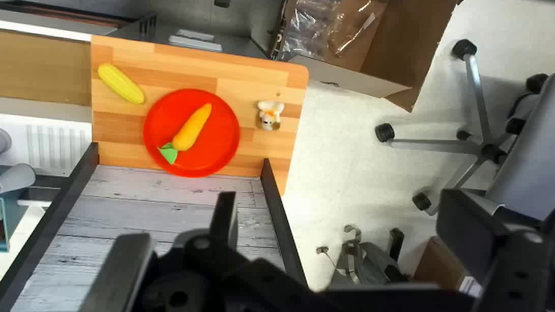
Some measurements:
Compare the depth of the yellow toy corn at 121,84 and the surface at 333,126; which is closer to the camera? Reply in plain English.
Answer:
Should be the yellow toy corn at 121,84.
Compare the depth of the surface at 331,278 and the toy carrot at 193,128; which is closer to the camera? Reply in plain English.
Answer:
Should be the toy carrot at 193,128.
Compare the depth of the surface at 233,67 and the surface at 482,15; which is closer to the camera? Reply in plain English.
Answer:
Should be the surface at 233,67.
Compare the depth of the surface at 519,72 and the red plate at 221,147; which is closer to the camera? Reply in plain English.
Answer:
Should be the red plate at 221,147.
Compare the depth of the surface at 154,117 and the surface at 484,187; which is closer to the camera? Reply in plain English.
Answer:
Should be the surface at 154,117.
